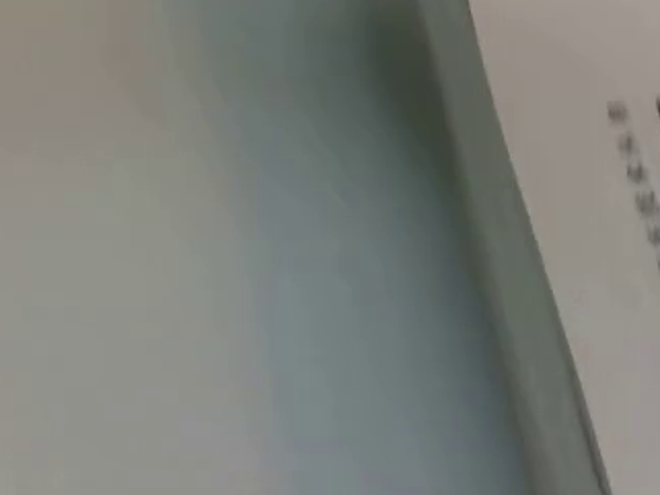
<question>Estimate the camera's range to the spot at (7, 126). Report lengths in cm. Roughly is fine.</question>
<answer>29cm.</answer>
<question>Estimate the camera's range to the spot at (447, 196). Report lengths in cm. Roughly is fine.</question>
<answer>33cm.</answer>
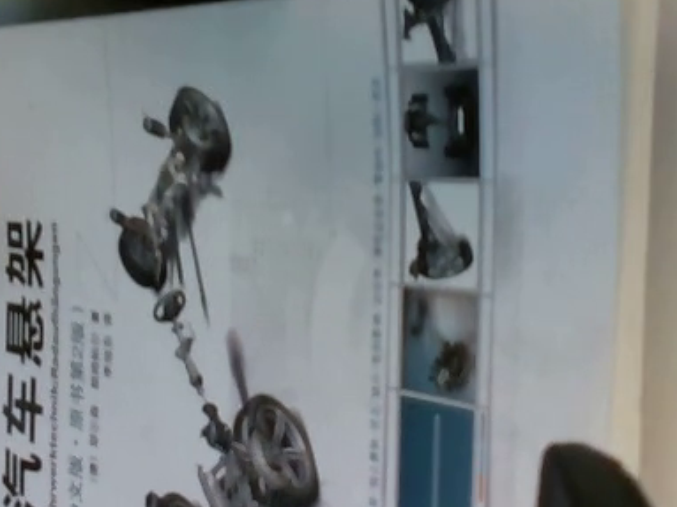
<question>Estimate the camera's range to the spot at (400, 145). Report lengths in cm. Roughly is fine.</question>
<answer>29cm.</answer>
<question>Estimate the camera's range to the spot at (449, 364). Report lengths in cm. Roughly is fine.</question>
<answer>29cm.</answer>
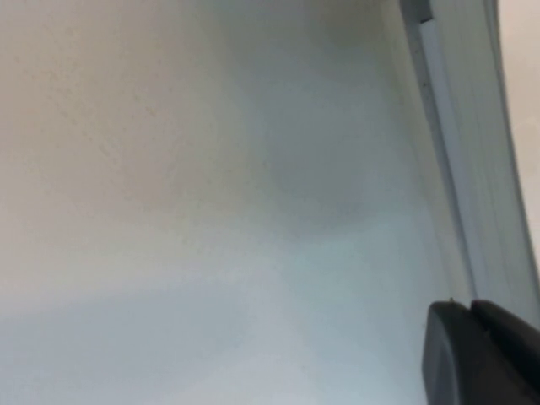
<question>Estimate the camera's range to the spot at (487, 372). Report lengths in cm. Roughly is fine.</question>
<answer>8cm.</answer>
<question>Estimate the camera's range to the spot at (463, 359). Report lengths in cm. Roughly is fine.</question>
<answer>9cm.</answer>
